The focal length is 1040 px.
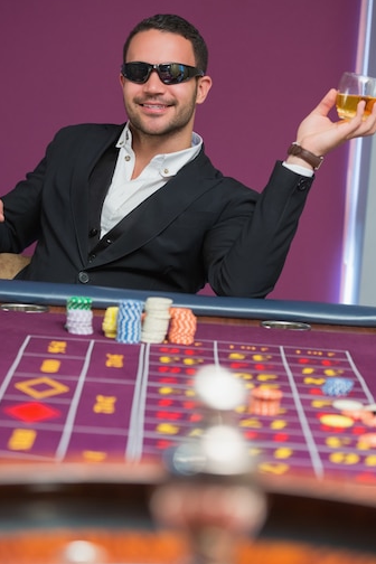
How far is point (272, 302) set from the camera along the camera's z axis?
2.05 meters

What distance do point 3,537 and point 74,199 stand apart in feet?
6.79

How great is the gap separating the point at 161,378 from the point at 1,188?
3309mm

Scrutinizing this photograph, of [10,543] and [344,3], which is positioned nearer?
[10,543]

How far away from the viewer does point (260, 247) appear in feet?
8.21

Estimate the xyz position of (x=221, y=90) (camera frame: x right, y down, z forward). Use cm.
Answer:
(15, -86, 468)

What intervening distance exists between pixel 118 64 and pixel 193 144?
1.84m

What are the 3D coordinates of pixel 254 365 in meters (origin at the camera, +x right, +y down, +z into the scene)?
(0.11, 0.13, 1.66)

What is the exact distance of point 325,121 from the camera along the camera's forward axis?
8.14ft

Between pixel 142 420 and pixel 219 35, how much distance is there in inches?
142

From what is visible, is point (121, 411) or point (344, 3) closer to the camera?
point (121, 411)

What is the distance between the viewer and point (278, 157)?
4.70 m

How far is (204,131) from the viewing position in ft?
15.4

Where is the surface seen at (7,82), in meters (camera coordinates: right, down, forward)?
(-0.82, -0.90, 4.69)

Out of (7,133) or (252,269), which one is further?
(7,133)

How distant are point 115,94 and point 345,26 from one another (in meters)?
1.07

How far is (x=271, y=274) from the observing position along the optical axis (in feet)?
8.29

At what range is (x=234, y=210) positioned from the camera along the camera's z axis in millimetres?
2746

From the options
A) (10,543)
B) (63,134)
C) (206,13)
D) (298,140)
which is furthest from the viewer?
(206,13)

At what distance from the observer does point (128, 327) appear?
173 centimetres

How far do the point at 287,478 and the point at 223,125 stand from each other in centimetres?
382

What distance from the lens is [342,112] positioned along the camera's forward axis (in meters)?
2.45

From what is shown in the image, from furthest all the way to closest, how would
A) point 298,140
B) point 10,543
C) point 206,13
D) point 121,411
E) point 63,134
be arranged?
point 206,13, point 63,134, point 298,140, point 121,411, point 10,543
